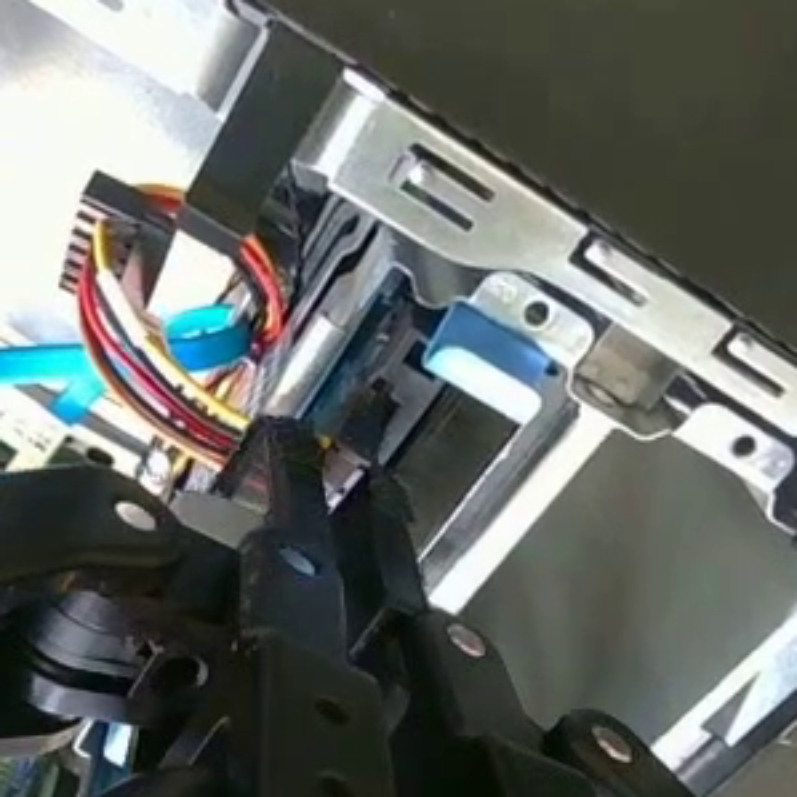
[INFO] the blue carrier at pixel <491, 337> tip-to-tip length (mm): 18
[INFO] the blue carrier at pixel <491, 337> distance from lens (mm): 142
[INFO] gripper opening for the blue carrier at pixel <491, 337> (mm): 10
